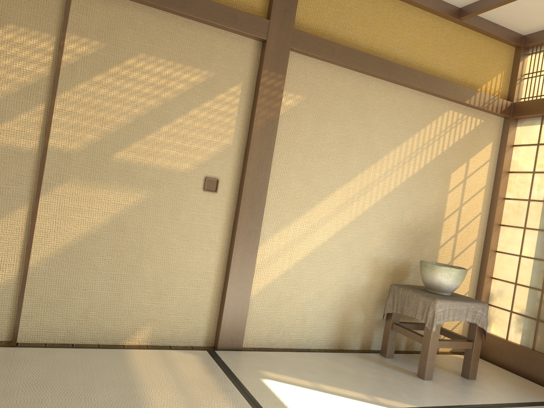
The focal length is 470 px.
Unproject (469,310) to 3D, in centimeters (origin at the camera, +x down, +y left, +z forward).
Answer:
(79, -147, 350)

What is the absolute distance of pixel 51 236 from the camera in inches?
115

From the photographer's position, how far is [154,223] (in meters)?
3.18

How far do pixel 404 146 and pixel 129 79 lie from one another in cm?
227

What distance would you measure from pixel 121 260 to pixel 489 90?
353cm

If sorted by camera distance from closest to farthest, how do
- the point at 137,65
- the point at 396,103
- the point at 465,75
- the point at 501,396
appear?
the point at 137,65
the point at 501,396
the point at 396,103
the point at 465,75

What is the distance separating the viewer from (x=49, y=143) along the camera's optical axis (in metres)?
2.89

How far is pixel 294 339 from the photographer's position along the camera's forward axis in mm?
3673

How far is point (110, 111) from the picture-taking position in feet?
9.90

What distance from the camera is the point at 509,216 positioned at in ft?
14.2

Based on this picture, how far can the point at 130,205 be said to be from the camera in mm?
3108

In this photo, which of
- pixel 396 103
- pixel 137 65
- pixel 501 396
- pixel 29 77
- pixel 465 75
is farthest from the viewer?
pixel 465 75

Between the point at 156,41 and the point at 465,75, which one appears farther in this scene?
the point at 465,75

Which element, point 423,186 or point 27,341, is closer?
point 27,341

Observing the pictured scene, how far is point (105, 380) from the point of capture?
2.53 m

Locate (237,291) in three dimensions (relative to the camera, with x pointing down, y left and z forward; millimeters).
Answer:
(629, 245, 3371)

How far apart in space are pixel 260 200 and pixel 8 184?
1.61 m

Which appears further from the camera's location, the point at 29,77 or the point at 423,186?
the point at 423,186

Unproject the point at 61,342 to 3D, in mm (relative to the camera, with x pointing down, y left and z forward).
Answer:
(878, 1337, 2990)

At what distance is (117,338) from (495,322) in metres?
3.29

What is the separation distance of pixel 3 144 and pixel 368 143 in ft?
8.52

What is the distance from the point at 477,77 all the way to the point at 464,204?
1160mm

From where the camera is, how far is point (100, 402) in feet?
7.44
